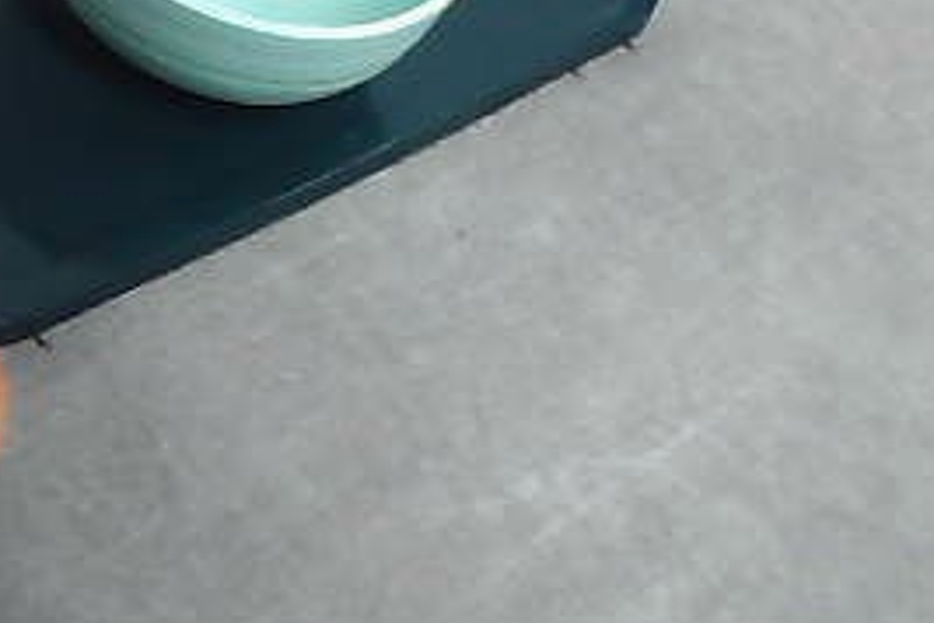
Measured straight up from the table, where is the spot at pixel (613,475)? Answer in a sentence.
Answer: Measured up from the table, the spot at pixel (613,475) is at 0.000m.
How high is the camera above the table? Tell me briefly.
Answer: The camera is 0.336m above the table.
